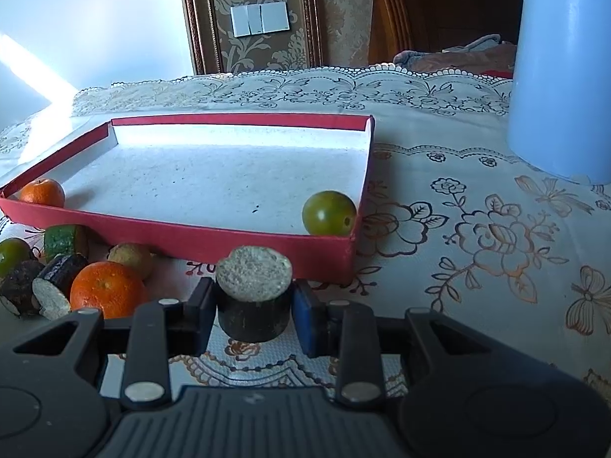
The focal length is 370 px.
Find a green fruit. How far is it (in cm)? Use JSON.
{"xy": [328, 211], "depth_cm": 21.9}
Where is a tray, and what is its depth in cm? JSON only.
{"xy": [193, 187], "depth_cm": 31.9}
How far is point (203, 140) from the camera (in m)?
0.403
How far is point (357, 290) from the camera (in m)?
0.195
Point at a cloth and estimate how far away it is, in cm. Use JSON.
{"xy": [549, 265], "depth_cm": 17.6}
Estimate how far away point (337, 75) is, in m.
0.600
